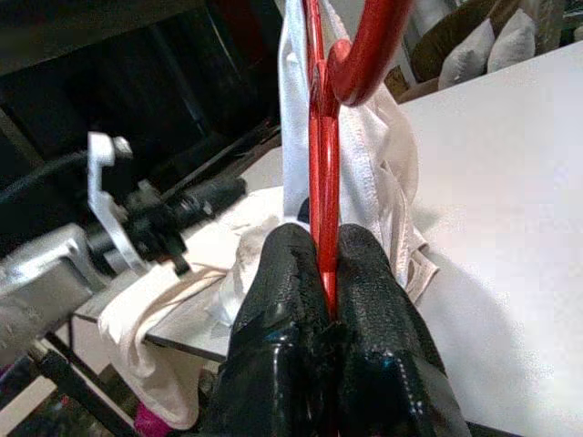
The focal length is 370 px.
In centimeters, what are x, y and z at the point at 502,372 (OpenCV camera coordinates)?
(12.1, 9.1, 21.2)

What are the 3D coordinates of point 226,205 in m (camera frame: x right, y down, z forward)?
(-0.067, -0.011, 0.368)

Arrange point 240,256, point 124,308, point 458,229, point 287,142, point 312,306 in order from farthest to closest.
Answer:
point 124,308
point 240,256
point 458,229
point 287,142
point 312,306

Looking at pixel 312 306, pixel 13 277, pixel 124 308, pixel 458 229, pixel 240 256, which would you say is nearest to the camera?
pixel 312 306

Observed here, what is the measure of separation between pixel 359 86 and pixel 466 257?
28.4 centimetres

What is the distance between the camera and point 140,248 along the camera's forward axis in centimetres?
30.5

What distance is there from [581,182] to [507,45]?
1.208 metres

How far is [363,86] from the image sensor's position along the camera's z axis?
0.201ft

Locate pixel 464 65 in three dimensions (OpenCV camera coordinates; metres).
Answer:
(0.639, -0.566, 1.363)

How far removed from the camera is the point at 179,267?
341 mm

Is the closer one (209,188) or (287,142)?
(287,142)

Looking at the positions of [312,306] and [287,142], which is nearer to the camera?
[312,306]

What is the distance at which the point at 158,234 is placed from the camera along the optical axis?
31.3cm

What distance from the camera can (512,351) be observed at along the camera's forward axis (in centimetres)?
21.9

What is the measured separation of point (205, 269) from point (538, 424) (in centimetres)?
39.8

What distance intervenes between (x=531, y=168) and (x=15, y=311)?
0.468 meters

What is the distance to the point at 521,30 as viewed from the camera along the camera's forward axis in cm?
122.8

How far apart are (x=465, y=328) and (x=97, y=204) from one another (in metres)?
0.277

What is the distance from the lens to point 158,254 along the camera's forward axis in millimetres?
322

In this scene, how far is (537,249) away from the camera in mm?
274

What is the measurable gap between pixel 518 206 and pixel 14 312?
16.45 inches

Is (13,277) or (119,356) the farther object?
(119,356)

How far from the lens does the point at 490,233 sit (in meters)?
0.316
